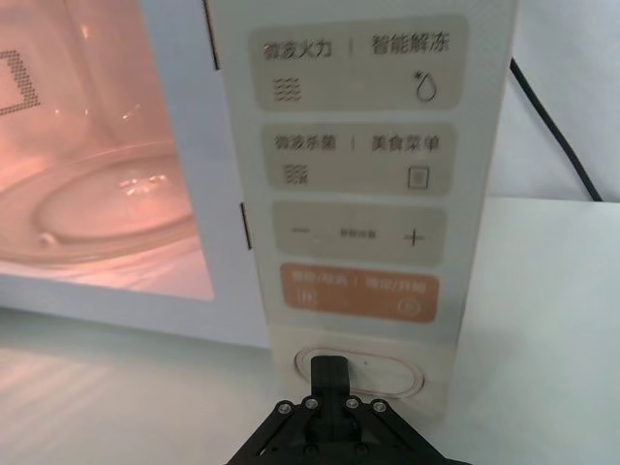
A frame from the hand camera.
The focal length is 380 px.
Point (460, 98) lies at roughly 0.10 m from the camera.
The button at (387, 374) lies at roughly 0.16 m from the camera.
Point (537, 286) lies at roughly 0.27 m from the camera.
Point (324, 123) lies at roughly 0.11 m from the camera.
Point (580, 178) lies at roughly 0.37 m from the camera.
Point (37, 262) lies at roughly 0.25 m from the camera.
